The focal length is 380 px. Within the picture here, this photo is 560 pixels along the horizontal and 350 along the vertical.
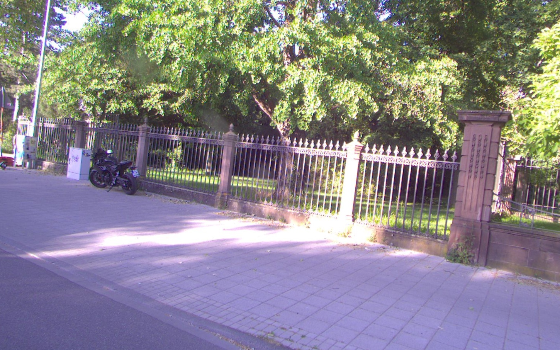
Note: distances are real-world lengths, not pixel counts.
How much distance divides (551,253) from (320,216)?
4.48 m

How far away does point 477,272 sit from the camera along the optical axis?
20.4 feet

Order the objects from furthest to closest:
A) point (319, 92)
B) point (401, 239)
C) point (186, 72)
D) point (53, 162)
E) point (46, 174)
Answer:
point (53, 162) → point (46, 174) → point (186, 72) → point (319, 92) → point (401, 239)

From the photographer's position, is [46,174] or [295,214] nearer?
[295,214]

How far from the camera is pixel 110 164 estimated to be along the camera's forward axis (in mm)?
11340

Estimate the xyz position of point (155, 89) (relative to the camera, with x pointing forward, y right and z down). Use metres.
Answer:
(18.11, -5.73, -3.81)

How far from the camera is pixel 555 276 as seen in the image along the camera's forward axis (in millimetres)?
6072

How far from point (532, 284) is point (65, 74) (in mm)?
17747

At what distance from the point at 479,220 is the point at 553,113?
2282mm

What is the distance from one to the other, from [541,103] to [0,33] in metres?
28.8

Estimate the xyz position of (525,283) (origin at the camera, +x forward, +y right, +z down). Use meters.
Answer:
(5.78, 3.90, 1.66)

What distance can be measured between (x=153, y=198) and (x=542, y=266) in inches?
372

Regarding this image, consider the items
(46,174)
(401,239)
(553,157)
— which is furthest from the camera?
(46,174)

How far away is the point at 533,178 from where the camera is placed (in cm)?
2587

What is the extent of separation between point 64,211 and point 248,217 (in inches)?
157

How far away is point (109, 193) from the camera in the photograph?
1132cm

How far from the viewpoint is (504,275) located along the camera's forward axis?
20.4ft

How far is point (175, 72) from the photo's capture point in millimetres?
10149

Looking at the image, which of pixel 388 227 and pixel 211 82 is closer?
pixel 388 227

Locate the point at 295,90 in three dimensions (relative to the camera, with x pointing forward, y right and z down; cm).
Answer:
(989, 42, -211)

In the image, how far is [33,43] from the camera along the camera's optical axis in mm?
22097

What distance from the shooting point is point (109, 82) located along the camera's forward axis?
55.5 feet

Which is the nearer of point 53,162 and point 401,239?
point 401,239
